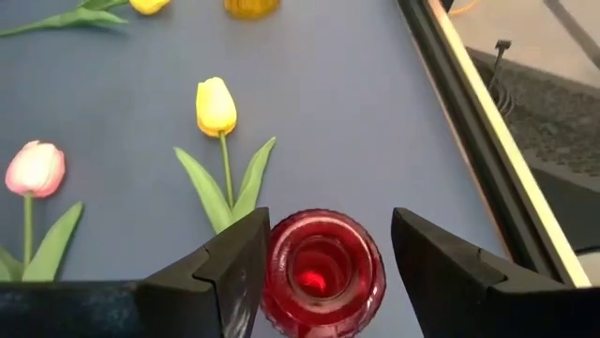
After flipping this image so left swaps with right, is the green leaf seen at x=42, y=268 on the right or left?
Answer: Right
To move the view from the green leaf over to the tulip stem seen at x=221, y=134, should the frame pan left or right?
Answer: Right
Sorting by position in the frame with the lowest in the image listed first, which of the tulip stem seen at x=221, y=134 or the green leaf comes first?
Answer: The green leaf
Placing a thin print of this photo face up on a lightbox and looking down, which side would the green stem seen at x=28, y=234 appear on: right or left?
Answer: Left
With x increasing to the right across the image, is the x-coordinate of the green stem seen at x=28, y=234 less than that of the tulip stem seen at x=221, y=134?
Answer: Yes
